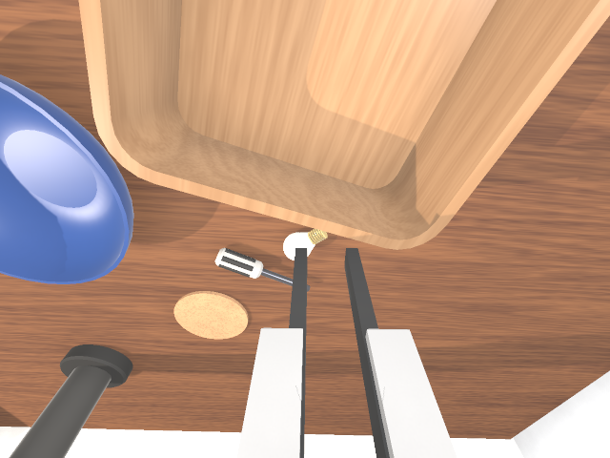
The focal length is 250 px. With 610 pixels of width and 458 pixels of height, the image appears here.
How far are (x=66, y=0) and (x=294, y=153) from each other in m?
0.167

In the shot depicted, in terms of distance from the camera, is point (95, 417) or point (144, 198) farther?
point (95, 417)

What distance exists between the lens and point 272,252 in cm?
26.6

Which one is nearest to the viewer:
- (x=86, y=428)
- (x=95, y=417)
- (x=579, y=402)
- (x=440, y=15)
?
(x=440, y=15)

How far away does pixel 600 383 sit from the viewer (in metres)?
0.419

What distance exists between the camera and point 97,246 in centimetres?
23.4

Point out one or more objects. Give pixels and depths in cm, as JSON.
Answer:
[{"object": "bulb", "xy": [302, 241], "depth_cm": 23.2}, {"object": "coaster", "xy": [211, 315], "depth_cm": 31.9}, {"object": "screwdriver", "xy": [248, 266], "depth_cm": 25.4}, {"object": "bowl", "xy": [56, 195], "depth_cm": 22.4}]

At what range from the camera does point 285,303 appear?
312 millimetres

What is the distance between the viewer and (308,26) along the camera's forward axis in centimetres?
15.9

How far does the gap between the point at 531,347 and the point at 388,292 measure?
0.257 m

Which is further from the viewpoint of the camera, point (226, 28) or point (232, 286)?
point (232, 286)

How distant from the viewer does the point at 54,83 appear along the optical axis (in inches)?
7.06

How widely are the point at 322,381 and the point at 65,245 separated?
1.298 ft

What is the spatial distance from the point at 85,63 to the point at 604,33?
1.132ft

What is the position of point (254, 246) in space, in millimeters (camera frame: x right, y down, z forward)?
(-53, 18, 262)

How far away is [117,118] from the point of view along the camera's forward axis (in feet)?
0.407

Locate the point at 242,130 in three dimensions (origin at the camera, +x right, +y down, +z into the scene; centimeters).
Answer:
(-4.8, -7.6, 19.4)

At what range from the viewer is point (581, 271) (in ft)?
0.921
